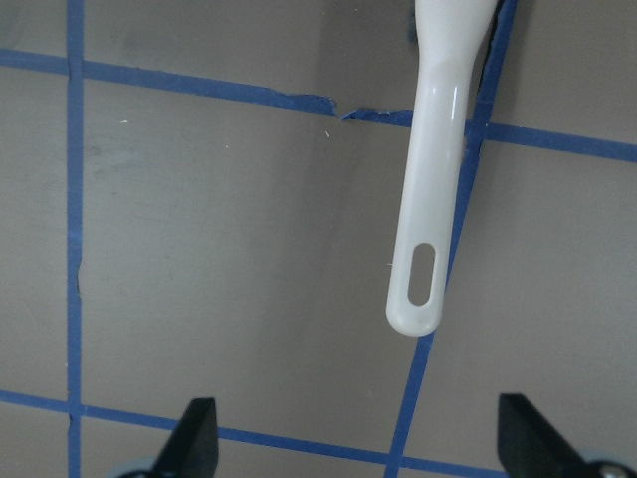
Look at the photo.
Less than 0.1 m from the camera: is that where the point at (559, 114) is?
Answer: no
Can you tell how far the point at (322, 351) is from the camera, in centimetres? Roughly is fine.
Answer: 31 cm
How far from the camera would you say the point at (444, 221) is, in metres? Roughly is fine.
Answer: 0.20 m
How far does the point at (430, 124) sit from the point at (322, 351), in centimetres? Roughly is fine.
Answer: 18 cm
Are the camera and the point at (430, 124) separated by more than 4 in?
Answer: yes
